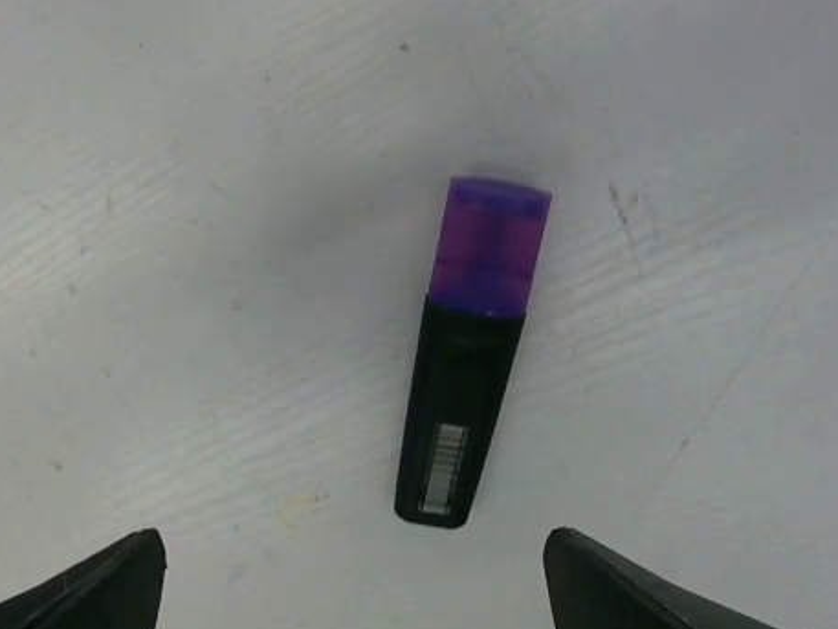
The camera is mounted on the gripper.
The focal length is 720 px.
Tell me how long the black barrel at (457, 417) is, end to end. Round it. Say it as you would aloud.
ten centimetres

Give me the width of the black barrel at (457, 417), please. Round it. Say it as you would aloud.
three centimetres

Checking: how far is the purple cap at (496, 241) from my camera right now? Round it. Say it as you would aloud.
eighteen centimetres

